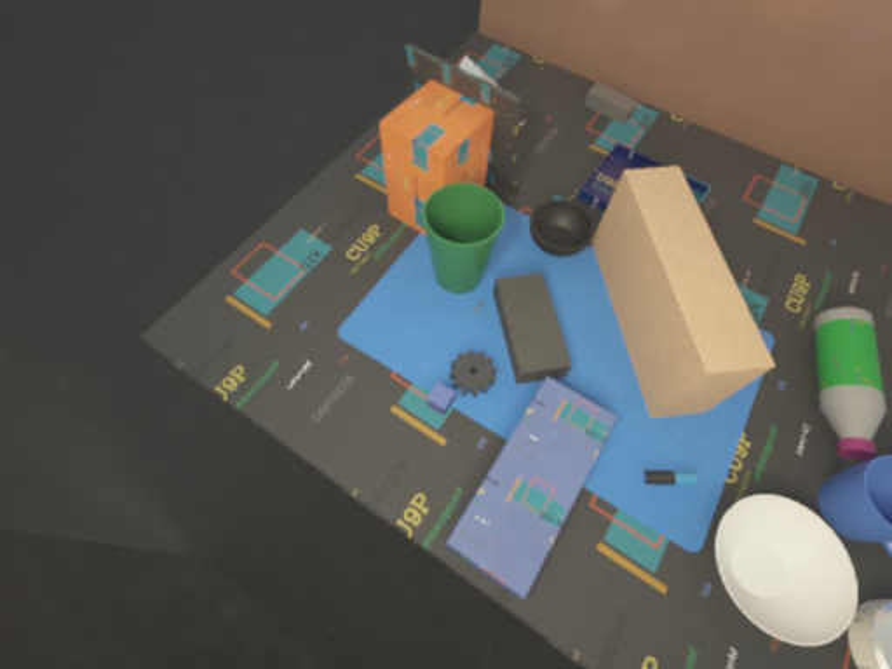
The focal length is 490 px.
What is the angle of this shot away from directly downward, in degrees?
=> 28
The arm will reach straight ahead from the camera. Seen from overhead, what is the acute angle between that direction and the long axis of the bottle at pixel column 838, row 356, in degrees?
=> 13
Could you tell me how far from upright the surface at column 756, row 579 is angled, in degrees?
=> 90
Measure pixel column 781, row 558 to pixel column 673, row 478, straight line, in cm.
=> 12.0
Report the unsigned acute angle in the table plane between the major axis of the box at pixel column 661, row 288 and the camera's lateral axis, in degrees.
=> 83
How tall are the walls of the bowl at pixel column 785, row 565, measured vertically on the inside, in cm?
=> 4.1
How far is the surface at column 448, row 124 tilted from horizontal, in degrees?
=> 0
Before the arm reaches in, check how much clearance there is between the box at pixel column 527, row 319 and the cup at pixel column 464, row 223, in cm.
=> 1.6
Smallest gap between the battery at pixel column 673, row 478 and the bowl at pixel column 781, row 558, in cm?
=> 4.0
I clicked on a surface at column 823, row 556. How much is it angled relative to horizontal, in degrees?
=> 52
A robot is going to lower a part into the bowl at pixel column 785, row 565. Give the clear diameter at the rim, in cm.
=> 11.8
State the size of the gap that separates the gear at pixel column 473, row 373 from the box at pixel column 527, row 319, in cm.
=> 2.0
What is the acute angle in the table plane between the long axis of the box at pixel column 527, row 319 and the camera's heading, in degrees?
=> 13
